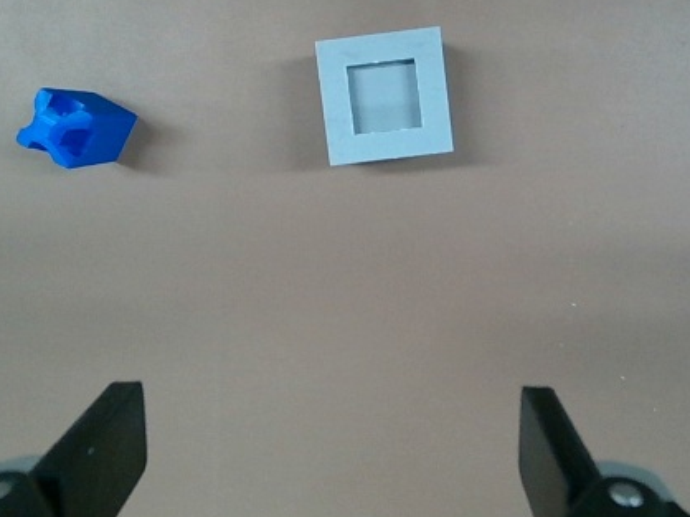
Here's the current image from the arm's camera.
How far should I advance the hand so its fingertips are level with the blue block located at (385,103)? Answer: ~326 mm
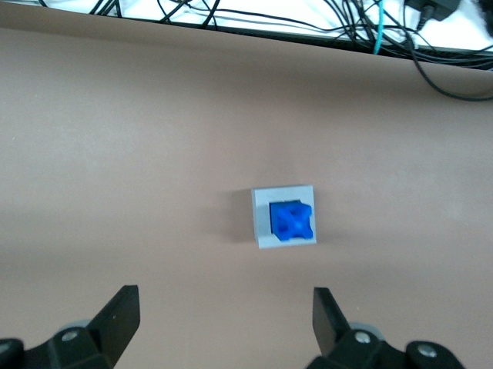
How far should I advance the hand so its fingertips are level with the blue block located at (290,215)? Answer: ~246 mm
